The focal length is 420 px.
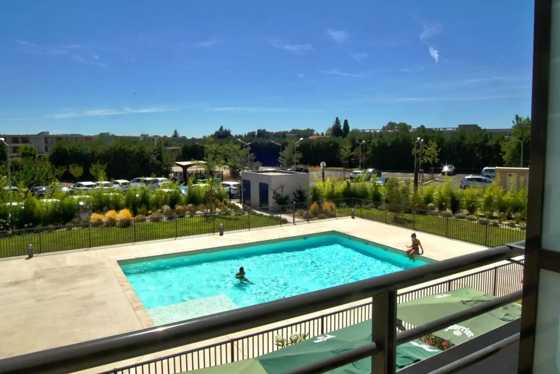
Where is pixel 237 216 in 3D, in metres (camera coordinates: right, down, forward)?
(-2.12, 1.47, 21.09)

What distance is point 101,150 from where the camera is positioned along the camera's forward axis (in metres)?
45.1

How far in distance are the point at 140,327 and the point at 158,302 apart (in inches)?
101

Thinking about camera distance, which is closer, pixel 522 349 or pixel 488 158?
pixel 522 349

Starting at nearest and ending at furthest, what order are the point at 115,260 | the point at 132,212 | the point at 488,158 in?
the point at 115,260 → the point at 132,212 → the point at 488,158

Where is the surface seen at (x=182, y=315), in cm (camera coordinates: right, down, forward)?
(-252, 331, 1092)

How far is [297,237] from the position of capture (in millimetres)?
17538

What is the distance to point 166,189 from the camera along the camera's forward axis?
24.4 meters

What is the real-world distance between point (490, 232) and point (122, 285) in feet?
44.0

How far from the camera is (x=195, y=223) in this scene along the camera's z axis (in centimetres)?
1952

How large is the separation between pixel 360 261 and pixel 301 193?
8.48 m

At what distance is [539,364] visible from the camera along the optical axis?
1.36m

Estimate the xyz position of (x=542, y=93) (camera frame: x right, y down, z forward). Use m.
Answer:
(0.78, -0.28, 1.28)

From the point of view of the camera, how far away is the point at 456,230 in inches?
688

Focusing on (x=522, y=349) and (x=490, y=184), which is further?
(x=490, y=184)

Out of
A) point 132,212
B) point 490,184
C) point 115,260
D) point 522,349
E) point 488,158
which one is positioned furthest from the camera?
point 488,158

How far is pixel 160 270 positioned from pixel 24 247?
5310 mm

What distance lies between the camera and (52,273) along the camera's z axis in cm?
1272

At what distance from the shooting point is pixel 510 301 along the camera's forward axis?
1.58 meters

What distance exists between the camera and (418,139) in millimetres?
26150

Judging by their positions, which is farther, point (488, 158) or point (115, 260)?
point (488, 158)

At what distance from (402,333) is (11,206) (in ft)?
69.6

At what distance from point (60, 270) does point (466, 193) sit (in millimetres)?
19130
